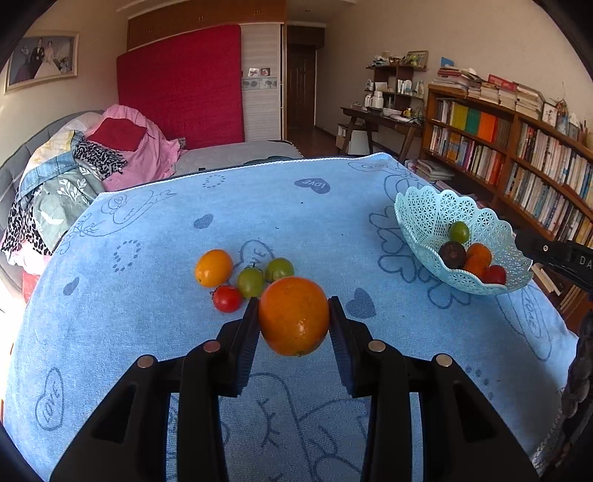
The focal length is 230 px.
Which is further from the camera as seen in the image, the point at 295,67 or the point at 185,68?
the point at 295,67

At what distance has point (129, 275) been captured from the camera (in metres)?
0.232

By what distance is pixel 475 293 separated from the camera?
18.0 centimetres

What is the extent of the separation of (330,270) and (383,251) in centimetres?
8.2

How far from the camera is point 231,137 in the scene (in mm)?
2710

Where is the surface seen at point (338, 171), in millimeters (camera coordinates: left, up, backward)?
(-99, 162, -484)

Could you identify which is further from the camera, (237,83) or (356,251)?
(237,83)

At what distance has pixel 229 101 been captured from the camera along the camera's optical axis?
242.6 centimetres

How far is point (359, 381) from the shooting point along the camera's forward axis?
6.5cm

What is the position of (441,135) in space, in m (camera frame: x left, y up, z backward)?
(-1.144, 0.846, -1.354)

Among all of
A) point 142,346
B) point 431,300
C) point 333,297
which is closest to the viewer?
point 333,297

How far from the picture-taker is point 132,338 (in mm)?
169

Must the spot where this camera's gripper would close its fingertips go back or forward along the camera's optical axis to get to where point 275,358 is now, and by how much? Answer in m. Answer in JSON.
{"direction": "forward", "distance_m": 0.044}

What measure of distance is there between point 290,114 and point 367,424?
18.569 ft

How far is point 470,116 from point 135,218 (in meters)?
1.857

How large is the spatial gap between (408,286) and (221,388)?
0.752 ft

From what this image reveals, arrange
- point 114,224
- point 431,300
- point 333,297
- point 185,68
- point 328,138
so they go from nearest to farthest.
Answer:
point 333,297
point 431,300
point 114,224
point 185,68
point 328,138

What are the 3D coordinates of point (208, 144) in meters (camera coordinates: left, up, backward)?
(1.134, 1.320, -2.647)

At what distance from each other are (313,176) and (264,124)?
3036 mm

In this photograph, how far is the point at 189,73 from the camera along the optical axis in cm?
206.2

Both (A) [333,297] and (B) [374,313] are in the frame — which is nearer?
(A) [333,297]

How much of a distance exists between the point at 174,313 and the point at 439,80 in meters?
1.968

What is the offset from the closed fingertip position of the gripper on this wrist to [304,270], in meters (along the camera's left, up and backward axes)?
(-0.012, 0.006, -0.125)

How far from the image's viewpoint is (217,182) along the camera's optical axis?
450mm

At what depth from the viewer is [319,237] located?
304mm

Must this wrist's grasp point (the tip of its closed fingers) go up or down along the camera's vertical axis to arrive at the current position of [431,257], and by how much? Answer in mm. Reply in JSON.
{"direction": "up", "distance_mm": 22}

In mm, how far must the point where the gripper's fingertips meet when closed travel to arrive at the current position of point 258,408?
94
